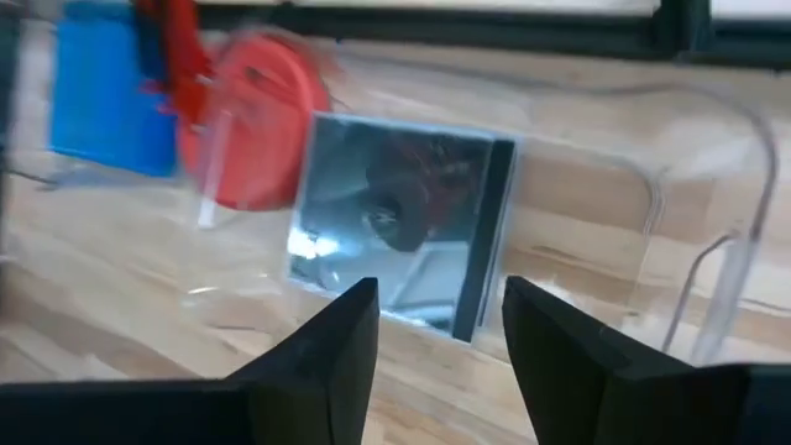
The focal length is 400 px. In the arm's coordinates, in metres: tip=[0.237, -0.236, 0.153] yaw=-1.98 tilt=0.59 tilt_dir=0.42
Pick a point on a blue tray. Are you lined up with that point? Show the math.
Blue tray: pixel (114, 130)
Going straight down, the gripper lands at: (532, 259)
Error right in the image: about -0.355 m
Error up in the image: about 0.109 m
Image right, in the arm's axes = (cos(yaw), sin(yaw)) = (cos(-1.98), sin(-1.98)) = (-0.398, -0.917)
Image up, in the arm's axes = (-sin(yaw), cos(yaw)) = (0.917, -0.398)
Move = error right * image right + error up * image up = -0.355 * (-0.398, -0.917) + 0.109 * (0.917, -0.398) = (0.241, 0.282) m
New position = tip + move = (0.237, -0.236) + (0.241, 0.282) = (0.478, 0.046) m
Length of the move = sqrt(0.241^2 + 0.282^2) = 0.371 m
Lined up (within 0.02 m)? 0.371 >= 0.02, so no
